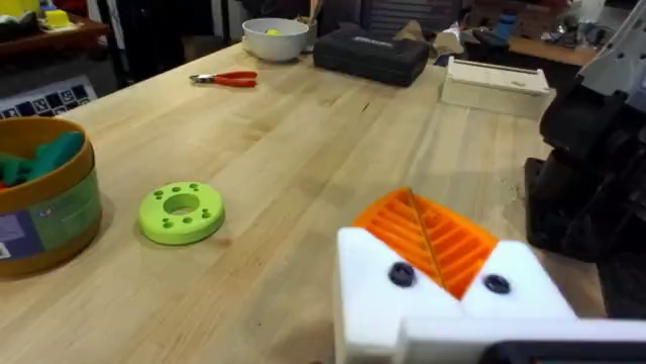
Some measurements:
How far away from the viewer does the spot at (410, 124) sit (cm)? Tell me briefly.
It's about 64.2cm away.
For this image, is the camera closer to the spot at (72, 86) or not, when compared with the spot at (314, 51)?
nope
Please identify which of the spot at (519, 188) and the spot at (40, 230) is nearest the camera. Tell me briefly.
The spot at (40, 230) is closer.
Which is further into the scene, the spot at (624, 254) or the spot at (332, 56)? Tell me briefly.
The spot at (332, 56) sits farther back.
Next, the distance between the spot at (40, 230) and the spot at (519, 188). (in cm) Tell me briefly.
Just about 54.7cm.
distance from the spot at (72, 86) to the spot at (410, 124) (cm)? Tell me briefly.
Around 147.1cm.
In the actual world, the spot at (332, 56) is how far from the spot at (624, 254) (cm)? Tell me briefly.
I get 62.7cm.
